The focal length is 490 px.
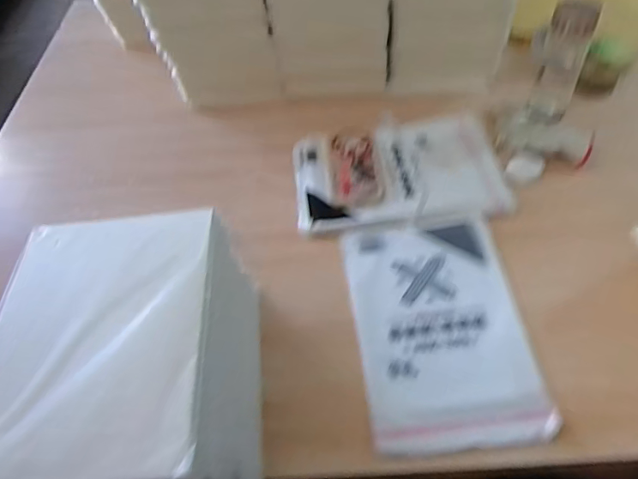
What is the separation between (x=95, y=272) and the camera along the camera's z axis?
45.7 centimetres

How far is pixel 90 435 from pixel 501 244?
557mm

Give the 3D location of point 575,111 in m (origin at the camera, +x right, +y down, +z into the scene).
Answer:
(0.462, -0.230, 0.884)

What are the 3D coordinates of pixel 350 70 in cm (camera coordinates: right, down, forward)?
(6.6, -35.3, 103.1)

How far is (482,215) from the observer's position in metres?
0.731

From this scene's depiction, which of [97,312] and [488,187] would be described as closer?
[97,312]

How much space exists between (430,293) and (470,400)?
153mm

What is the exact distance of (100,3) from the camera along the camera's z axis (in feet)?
3.583

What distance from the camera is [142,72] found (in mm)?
1264

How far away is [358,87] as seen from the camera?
3.480ft

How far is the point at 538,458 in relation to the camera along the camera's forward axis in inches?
20.73

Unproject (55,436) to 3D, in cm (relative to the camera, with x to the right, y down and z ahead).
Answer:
(-19.0, 14.2, 35.4)

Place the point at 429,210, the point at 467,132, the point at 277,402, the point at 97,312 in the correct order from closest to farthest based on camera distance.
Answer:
the point at 97,312
the point at 277,402
the point at 429,210
the point at 467,132

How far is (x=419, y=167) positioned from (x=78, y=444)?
0.622 metres

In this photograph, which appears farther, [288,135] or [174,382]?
[288,135]

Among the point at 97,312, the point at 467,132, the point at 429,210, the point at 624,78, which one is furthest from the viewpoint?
the point at 624,78

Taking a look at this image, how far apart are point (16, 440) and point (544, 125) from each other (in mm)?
875

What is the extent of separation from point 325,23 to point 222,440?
788 millimetres

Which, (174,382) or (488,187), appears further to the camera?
(488,187)

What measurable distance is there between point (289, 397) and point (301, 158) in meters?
0.424

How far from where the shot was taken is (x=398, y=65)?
0.927m

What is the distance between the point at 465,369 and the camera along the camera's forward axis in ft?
1.957

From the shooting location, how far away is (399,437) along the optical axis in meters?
0.554
